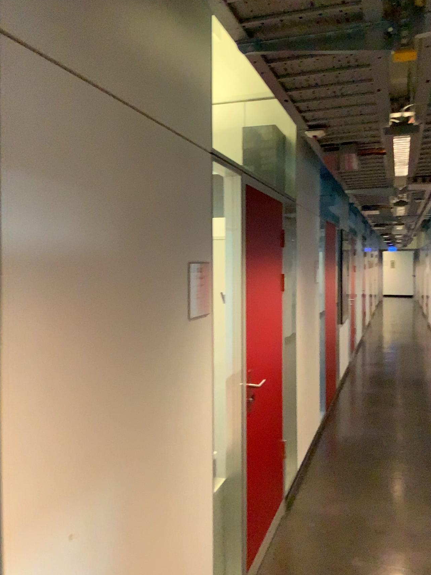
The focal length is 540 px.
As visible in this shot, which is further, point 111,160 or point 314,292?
point 314,292

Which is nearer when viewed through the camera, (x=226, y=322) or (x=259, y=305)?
(x=226, y=322)

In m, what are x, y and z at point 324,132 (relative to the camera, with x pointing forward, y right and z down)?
(2.53, 0.52, -0.73)

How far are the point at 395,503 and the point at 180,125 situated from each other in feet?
10.2

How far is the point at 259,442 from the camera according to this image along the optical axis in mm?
3252

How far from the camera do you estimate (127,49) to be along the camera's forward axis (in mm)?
1544

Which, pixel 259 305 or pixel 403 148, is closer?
pixel 403 148

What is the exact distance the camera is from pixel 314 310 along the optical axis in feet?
16.3

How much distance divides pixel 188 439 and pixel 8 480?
3.47ft

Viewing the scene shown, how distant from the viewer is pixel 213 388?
2488 millimetres

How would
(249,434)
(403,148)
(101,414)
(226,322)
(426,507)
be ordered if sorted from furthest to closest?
(426,507) → (249,434) → (403,148) → (226,322) → (101,414)

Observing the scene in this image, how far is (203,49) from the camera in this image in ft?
7.15

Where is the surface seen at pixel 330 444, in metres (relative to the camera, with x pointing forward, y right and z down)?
(5.01, 1.06, 1.45)

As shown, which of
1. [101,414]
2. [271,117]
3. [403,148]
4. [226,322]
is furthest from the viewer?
[271,117]

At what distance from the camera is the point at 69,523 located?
51.3 inches

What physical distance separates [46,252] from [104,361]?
38 cm

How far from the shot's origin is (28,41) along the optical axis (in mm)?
1123

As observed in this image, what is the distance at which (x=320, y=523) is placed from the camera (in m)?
3.53

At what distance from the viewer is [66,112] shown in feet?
4.15

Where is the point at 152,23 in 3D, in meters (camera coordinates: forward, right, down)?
(1.71, -0.20, -0.85)

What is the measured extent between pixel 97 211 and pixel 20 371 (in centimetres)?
48

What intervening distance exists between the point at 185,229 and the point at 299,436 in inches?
119

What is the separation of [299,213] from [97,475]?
3450mm
